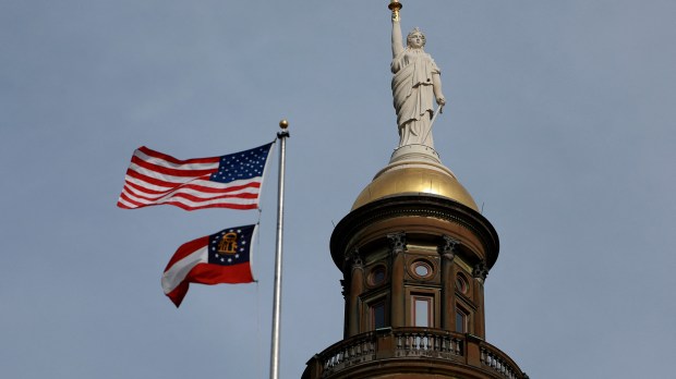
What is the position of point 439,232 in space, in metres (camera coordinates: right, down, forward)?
(3.02, 1.27, 50.50)

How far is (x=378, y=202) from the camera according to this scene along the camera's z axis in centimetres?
5116

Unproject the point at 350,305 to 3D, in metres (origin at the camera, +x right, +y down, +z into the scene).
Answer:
(0.37, 3.44, 50.59)

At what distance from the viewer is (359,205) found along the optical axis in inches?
2055

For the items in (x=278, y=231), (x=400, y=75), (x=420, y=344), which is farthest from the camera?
(x=400, y=75)

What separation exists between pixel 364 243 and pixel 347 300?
5.95 feet

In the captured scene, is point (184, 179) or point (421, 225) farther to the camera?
point (421, 225)

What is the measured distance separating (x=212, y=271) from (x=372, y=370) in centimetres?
1078

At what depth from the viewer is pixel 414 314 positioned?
161ft

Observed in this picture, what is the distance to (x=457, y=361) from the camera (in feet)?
153

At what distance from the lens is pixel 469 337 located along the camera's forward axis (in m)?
47.4

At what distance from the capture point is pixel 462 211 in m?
51.0

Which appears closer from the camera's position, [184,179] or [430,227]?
[184,179]

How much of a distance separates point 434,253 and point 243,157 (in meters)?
12.9

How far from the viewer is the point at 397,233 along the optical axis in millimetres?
50500

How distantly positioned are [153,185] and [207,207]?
1.57 metres

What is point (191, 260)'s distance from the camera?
37156 millimetres

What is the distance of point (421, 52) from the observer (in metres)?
56.5

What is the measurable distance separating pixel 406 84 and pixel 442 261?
305 inches

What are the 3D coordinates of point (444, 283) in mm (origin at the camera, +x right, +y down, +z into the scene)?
(3083, 2735, 49469)

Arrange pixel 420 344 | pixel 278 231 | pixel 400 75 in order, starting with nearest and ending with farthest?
pixel 278 231 < pixel 420 344 < pixel 400 75

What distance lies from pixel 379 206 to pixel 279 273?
15.3 metres
